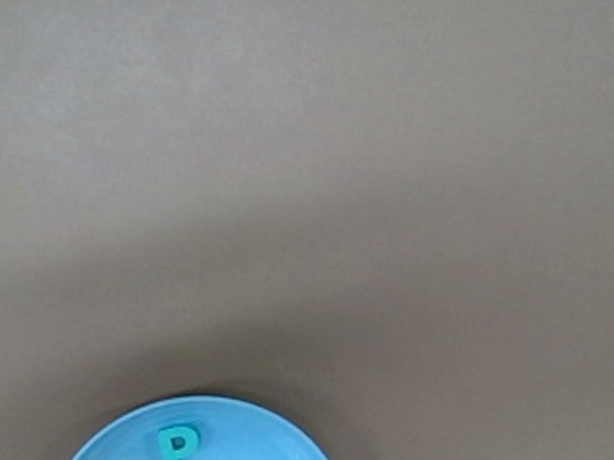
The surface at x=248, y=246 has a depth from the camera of 19.1in.
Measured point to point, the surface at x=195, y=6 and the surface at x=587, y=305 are 12.8in apart.
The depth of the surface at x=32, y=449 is 18.5in.
